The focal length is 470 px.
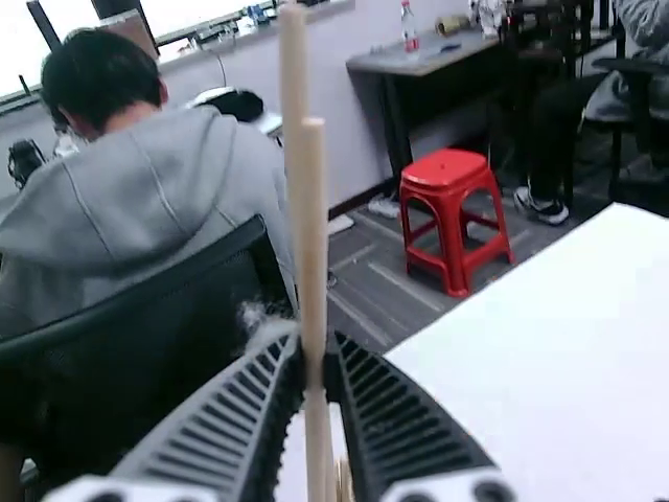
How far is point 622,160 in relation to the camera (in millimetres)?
2348

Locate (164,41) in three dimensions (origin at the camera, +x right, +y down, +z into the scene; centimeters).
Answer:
(-80.2, -99.4, 223.9)

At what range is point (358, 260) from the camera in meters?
2.33

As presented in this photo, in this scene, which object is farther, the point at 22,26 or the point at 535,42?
the point at 535,42

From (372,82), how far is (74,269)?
7.818ft

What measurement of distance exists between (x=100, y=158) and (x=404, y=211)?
1541 mm

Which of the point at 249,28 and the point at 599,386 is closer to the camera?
the point at 599,386

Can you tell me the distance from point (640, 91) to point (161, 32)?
2.02 metres

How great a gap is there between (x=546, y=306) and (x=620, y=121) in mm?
1572

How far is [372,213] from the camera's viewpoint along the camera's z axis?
106.66 inches

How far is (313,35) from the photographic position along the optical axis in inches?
98.46

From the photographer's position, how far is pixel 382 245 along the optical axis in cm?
239.2

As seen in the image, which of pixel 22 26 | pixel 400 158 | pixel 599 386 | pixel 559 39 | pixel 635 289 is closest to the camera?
pixel 599 386

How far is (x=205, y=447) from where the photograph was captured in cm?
8.6

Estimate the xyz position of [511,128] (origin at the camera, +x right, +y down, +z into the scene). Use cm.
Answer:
(96.3, -67.3, 257.5)

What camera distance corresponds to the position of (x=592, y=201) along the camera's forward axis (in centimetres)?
225.1

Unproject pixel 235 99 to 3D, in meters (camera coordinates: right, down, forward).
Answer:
(-0.412, -0.634, 1.974)

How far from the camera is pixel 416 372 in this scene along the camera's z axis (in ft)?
1.81

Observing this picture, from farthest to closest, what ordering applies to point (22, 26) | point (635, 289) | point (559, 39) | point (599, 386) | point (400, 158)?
point (400, 158) → point (559, 39) → point (22, 26) → point (635, 289) → point (599, 386)

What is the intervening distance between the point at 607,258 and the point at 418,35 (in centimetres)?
246.5

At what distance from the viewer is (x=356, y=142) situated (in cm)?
277.6

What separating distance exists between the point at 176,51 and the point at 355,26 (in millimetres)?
959

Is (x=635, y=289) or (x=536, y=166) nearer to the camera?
(x=635, y=289)
